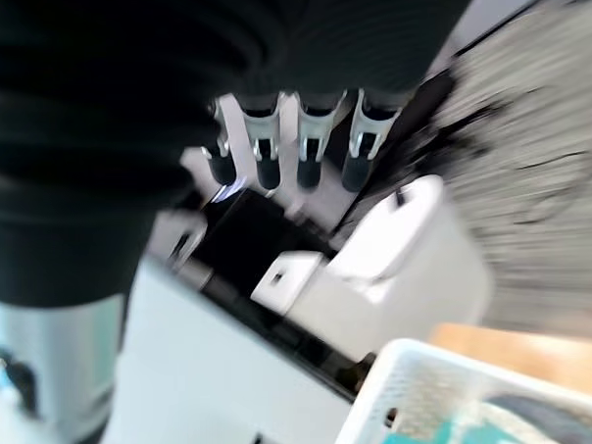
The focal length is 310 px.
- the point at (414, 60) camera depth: 7.5 cm
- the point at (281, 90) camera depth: 7.5 cm
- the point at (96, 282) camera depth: 6.2 cm
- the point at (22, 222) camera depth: 5.0 cm
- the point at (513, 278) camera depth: 121.1 cm
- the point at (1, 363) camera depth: 6.4 cm
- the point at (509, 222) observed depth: 140.1 cm
